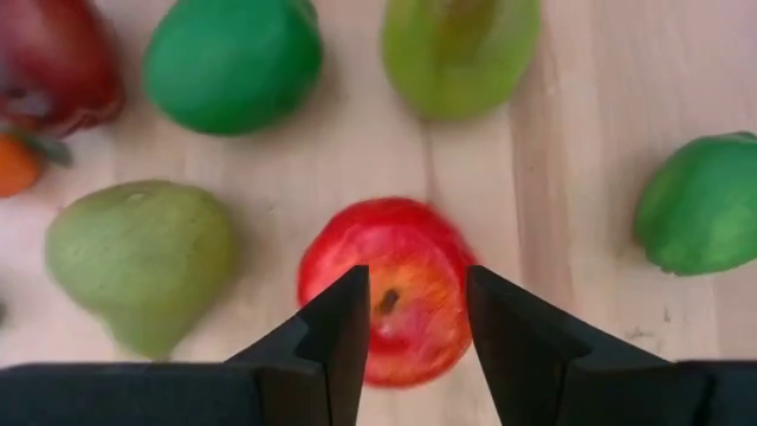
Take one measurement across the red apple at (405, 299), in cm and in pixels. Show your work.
Real span ≈ 7.4 cm
Edge pixels: (335, 216), (457, 361)
Apparent span = √((457 - 335)² + (361 - 216)²) = 189 px
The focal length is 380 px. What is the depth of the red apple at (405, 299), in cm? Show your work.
Distance = focal length × real span / apparent span = 380 × 7.4 / 189 = 14.9 cm
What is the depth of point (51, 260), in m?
0.158
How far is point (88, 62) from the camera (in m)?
0.191
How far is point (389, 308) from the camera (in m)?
0.141
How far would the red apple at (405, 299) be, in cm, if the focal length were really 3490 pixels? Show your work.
Distance = focal length × real span / apparent span = 3490 × 7.4 / 189 = 136.6 cm
